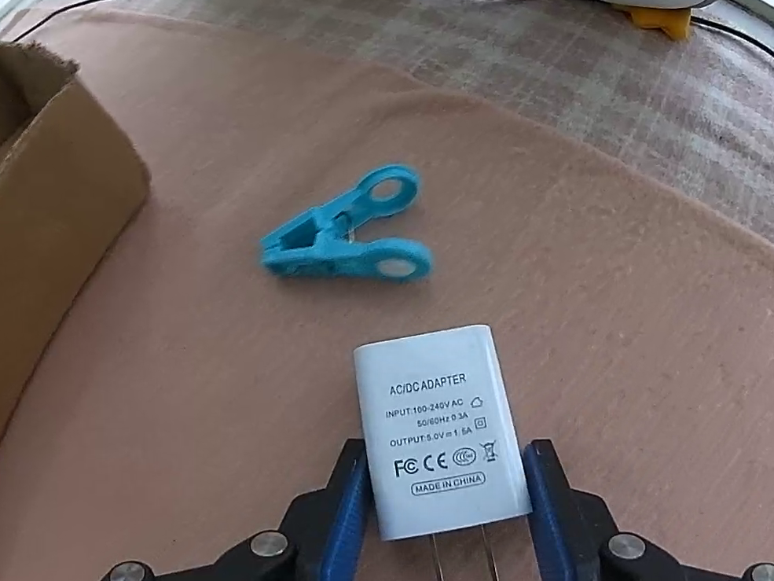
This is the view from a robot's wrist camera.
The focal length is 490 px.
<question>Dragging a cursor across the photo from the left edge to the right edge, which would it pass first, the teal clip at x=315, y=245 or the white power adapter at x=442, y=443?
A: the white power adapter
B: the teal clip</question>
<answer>B</answer>
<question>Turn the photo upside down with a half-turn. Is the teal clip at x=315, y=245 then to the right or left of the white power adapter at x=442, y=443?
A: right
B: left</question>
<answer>A</answer>
